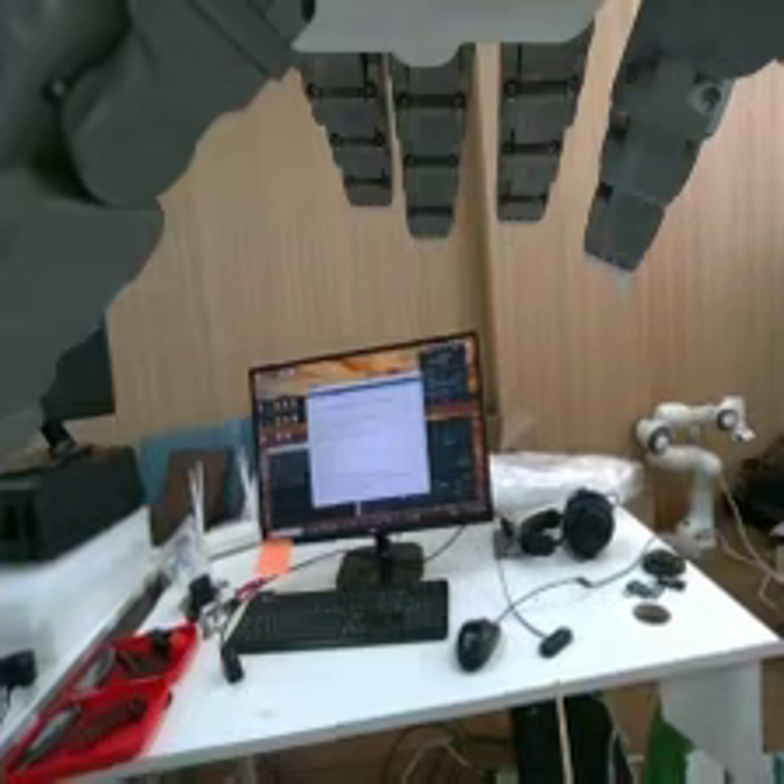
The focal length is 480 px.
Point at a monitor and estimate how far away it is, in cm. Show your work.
Location: (393, 439)
Edge pixels: (260, 469), (483, 451)
Apparent size = √((483 - 260)² + (469 - 451)²) = 224 px
True size ≈ 51.2 cm
Depth = focal length × true size / apparent size = 480 × 51.2 / 224 = 109.7 cm
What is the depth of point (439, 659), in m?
0.823
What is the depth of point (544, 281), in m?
2.467
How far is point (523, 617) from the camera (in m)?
0.885
